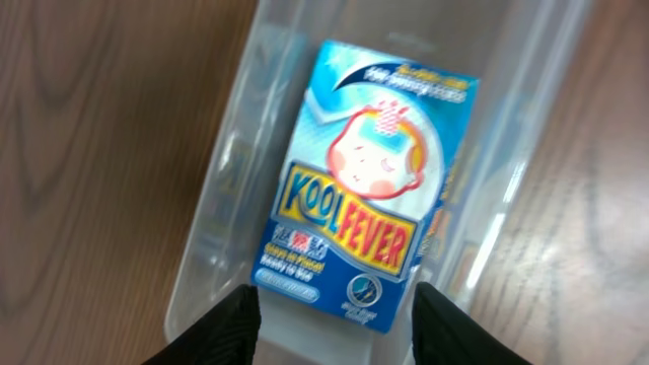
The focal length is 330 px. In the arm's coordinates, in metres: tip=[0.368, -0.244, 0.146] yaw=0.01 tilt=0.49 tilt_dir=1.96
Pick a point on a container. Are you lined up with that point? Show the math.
Container: at (218, 233)
Where the gripper would land: (360, 234)
Error right in the picture ≈ -0.118 m
Error up in the picture ≈ -0.009 m
Picture right, in the arm's axes = (cos(yaw), sin(yaw)) = (cos(0.01), sin(0.01)) = (1.000, 0.010)
Picture up, in the arm's axes = (-sin(yaw), cos(yaw)) = (-0.010, 1.000)
Move = error right · picture right + error up · picture up = -0.118 · (1.000, 0.010) + (-0.009) · (-0.010, 1.000) = (-0.118, -0.010) m
New position = tip + move = (0.368, -0.244) + (-0.118, -0.010) = (0.250, -0.254) m
Distance to move = √((-0.118)² + (-0.010)²) = 0.118 m
Lined up (within 0.02 m)? 0.118 ≥ 0.02, so no
